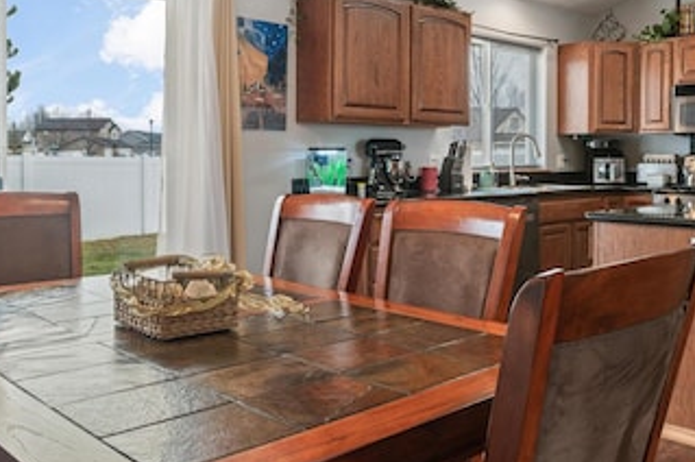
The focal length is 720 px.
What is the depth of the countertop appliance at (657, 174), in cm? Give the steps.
Endpoints: (635, 171), (680, 171)
Real size ≈ 37.8 cm
Apparent size = 680 - 635 = 45 px
Depth = focal length · real size / apparent size = 720 · 37.8 / 45 = 604.8 cm
